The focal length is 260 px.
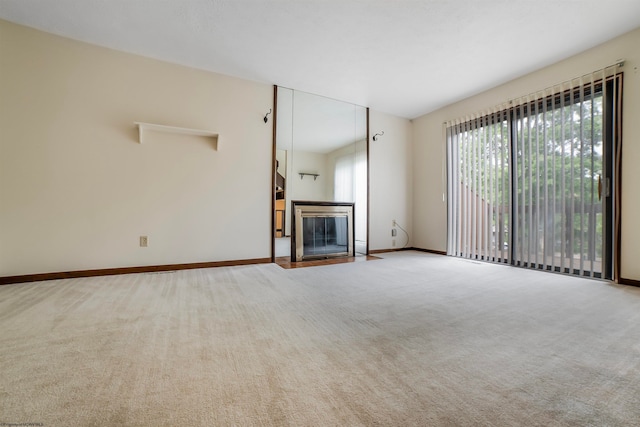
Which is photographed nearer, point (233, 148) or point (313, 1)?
point (313, 1)

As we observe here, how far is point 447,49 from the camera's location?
2.68 meters

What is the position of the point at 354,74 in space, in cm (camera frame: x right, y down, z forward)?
(43, -172, 321)

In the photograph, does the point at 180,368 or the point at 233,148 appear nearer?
the point at 180,368

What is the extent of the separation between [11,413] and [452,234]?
4.49 m

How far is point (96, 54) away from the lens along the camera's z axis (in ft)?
8.64

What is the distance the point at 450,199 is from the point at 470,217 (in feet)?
1.46

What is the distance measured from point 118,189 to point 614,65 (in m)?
5.11

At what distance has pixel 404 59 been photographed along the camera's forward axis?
288cm

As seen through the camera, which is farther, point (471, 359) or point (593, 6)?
point (593, 6)

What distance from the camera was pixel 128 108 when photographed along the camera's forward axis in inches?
108

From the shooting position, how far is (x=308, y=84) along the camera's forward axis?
3480mm

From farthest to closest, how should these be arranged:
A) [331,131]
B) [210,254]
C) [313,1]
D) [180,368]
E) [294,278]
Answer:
1. [331,131]
2. [210,254]
3. [294,278]
4. [313,1]
5. [180,368]

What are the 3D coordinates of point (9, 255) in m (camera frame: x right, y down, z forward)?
(-2.79, 0.38, 2.33)

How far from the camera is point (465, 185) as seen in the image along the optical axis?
386 centimetres

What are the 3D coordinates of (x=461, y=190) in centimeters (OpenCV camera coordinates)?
(215, -35, 393)

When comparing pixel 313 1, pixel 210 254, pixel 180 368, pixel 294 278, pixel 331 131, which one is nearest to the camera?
pixel 180 368

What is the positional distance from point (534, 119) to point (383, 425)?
3.73 metres

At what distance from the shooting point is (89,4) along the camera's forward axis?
2125mm

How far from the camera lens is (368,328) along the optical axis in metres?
1.47

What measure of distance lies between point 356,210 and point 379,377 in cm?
331

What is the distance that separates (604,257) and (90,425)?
13.0 ft

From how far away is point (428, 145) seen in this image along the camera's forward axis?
4.52 m
